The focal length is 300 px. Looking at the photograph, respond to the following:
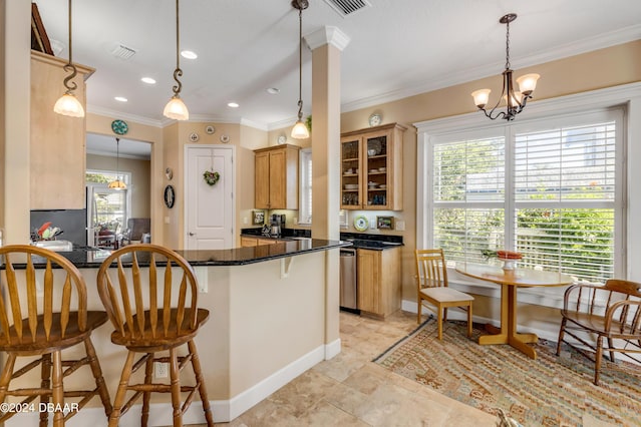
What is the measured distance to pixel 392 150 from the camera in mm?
3764

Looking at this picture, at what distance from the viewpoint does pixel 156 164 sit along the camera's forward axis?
526 cm

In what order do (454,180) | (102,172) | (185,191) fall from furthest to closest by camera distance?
(102,172) > (185,191) > (454,180)

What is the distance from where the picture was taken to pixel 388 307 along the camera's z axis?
12.1 feet

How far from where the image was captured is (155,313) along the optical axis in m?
1.41

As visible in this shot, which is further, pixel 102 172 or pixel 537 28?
pixel 102 172

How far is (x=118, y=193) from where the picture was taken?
7.95m

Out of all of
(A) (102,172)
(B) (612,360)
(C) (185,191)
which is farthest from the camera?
(A) (102,172)

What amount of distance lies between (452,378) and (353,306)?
157cm

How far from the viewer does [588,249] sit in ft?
9.37

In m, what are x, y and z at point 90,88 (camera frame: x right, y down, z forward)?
(-3.03, -1.64, 3.90)

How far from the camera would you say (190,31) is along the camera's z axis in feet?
8.72

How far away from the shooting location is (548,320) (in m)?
3.03

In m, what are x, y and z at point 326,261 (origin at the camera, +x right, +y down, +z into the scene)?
(0.05, 0.42, 2.64)

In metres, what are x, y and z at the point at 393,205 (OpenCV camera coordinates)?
(0.94, -0.10, 3.80)

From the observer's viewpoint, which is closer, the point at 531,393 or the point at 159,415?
the point at 159,415

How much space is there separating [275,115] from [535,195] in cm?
389

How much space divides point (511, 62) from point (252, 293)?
11.4 feet

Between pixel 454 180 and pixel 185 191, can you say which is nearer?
pixel 454 180

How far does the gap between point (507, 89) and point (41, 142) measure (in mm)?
3829

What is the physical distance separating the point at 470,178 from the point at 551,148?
79cm

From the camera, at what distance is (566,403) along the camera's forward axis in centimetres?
204

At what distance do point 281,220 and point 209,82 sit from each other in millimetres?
2497
